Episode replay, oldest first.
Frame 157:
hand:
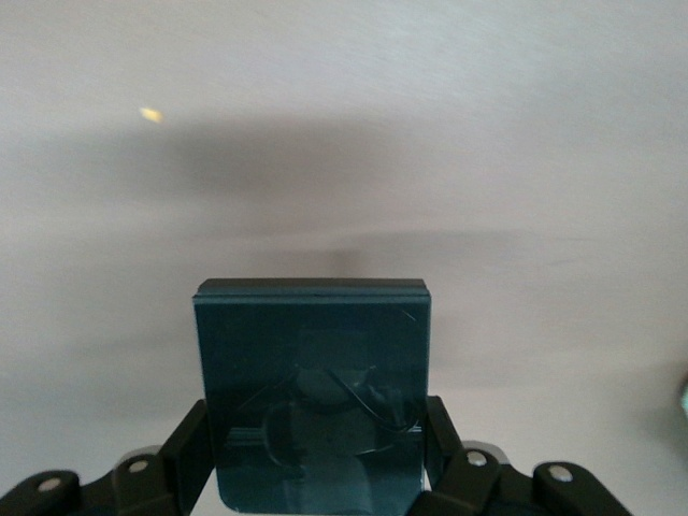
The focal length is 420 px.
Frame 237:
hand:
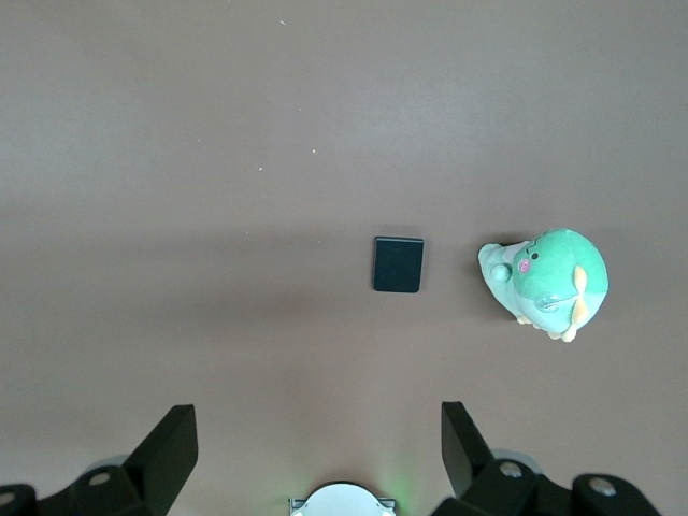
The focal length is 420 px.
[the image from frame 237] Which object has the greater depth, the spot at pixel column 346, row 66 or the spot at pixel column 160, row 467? the spot at pixel column 346, row 66
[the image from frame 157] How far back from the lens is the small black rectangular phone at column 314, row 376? approx. 5.1 inches
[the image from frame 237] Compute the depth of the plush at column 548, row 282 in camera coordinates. approx. 18.4 inches
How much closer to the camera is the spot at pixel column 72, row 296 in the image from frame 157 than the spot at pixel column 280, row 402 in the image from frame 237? 19.6 inches
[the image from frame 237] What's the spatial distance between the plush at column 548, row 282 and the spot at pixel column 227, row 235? approx. 17.7 inches
